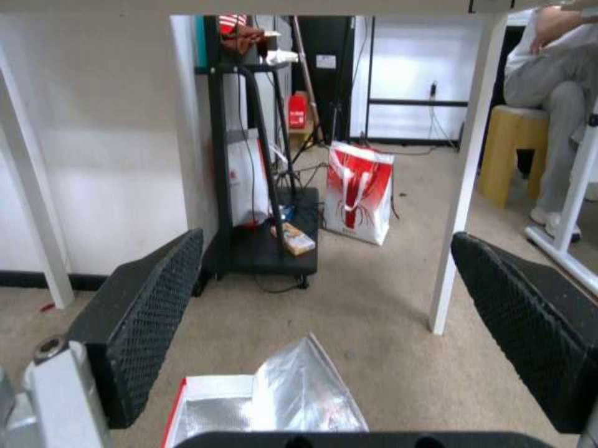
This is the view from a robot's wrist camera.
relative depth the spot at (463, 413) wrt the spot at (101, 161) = -22.0 cm
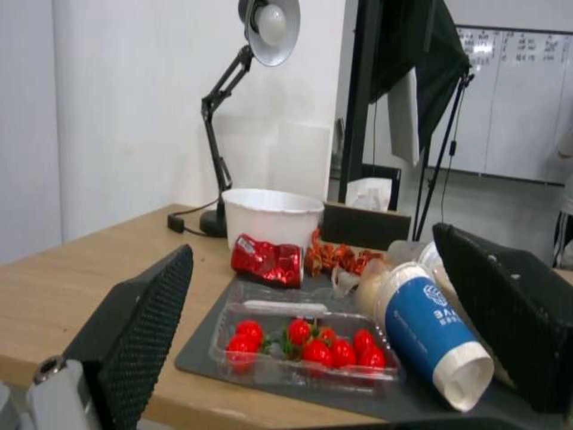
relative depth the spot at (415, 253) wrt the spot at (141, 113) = -39.2 cm
